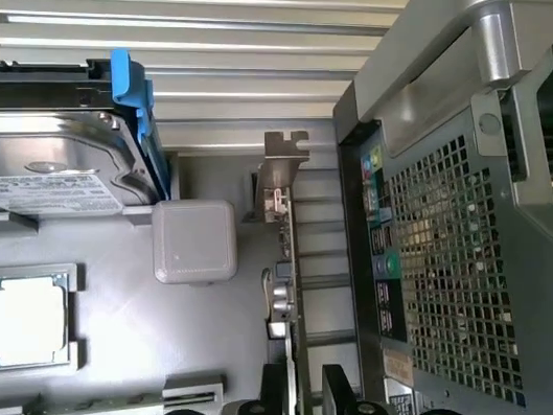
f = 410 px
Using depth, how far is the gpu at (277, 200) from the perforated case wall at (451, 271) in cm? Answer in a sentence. It comes to 9.0 centimeters.
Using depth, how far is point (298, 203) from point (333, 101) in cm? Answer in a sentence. It comes to 8.6 centimeters.
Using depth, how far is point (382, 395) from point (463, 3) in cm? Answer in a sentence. It comes to 22.6 centimeters.
